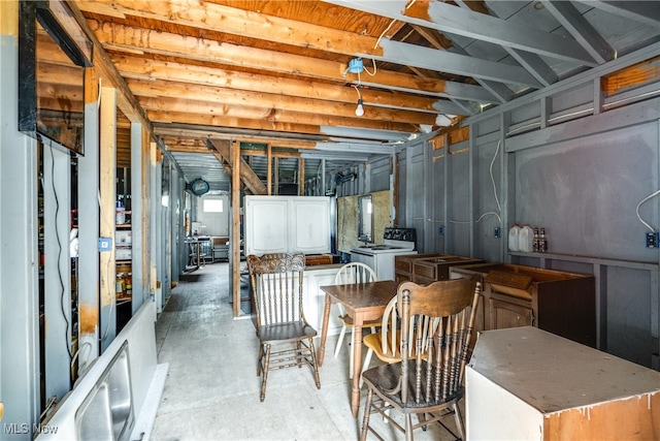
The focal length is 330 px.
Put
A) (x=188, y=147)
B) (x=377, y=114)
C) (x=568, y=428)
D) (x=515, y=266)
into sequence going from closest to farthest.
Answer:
1. (x=568, y=428)
2. (x=515, y=266)
3. (x=377, y=114)
4. (x=188, y=147)

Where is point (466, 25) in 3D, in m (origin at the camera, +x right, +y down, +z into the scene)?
(0.86, -1.23, 2.07)

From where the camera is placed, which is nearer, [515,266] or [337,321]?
[515,266]

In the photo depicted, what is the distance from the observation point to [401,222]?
5215mm

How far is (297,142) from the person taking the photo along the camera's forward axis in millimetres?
4855

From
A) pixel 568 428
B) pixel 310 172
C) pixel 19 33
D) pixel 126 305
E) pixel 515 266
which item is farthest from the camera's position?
pixel 310 172

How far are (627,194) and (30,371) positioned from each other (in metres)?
3.54

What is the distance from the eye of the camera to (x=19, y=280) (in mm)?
1249

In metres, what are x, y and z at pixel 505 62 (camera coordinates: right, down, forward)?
(1.64, -1.47, 3.04)

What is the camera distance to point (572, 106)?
272cm

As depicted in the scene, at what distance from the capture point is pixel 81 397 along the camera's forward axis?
1385 mm

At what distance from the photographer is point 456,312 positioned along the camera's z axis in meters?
1.64

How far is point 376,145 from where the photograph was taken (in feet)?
17.0

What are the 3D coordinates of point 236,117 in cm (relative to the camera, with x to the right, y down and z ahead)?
(-111, -123, 389)

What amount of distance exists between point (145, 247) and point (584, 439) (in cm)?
358

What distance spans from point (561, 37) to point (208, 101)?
3138 millimetres

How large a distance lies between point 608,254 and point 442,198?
199 cm

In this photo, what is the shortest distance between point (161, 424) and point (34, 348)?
1.21 meters

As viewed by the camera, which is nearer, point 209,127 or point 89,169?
point 89,169

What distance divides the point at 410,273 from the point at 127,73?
3315mm

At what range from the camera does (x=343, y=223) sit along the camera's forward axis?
703 cm

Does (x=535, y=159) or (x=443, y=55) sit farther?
(x=535, y=159)

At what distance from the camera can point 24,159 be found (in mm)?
1262
